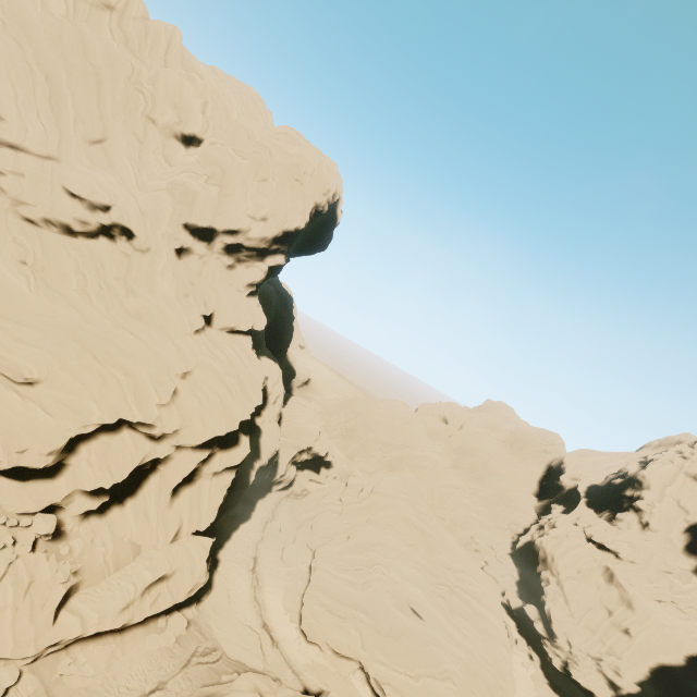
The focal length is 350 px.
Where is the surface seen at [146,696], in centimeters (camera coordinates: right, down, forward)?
(-1302, 2242, 2245)

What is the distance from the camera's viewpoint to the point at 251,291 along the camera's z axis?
36.4 metres

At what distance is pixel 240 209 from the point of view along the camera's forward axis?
105 feet

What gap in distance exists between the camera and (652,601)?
45.0 m

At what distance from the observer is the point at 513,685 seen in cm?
3609

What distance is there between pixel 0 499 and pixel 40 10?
38.5 metres

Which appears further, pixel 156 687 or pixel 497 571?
pixel 497 571

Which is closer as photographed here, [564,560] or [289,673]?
[289,673]

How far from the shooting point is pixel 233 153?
1302 inches

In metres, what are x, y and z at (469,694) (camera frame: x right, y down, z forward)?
(11.37, 32.37, 32.62)

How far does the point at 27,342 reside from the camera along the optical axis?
72.7ft

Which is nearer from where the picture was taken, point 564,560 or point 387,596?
point 387,596

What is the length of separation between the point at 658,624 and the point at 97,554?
5861 centimetres

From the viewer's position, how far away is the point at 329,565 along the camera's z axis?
37500mm

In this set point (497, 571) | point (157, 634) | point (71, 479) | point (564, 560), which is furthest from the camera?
point (497, 571)

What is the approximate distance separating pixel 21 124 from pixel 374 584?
49.2m

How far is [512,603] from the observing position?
54.1 meters

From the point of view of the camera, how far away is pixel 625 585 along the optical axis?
4456cm

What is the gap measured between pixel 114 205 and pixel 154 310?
28.5ft

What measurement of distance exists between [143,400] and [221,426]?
620cm

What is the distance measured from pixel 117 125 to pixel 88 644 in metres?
39.2

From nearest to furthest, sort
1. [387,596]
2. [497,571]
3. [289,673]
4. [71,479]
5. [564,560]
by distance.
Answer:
[71,479], [289,673], [387,596], [564,560], [497,571]

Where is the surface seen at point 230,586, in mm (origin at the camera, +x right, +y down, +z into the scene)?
(-11751, 23664, 34656)
